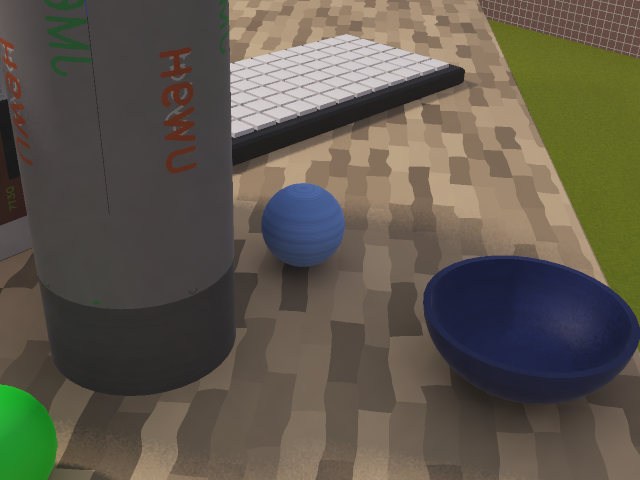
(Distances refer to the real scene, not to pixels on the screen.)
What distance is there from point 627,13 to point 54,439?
363.8 cm

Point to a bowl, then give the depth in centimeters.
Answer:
(529,328), 33.5 centimeters

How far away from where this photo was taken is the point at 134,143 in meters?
0.247

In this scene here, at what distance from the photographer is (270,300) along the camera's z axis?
1.166ft

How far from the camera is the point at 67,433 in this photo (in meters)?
0.278

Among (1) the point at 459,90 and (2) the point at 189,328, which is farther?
(1) the point at 459,90

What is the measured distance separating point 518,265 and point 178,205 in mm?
154

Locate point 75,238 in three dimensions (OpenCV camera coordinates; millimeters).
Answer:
(-83, -1, 264)

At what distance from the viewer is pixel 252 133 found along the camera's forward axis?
1.611 feet

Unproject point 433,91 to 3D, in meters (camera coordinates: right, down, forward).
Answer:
(0.088, -0.115, 0.607)

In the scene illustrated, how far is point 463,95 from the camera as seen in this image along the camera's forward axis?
611 mm

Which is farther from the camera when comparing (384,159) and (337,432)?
(384,159)

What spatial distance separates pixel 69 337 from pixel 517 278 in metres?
0.186

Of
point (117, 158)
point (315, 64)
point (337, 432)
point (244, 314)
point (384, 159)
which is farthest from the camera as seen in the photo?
point (315, 64)

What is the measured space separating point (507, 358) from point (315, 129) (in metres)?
0.250

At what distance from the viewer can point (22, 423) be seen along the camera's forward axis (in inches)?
9.19

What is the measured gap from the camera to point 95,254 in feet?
0.871

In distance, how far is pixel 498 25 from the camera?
3868 millimetres
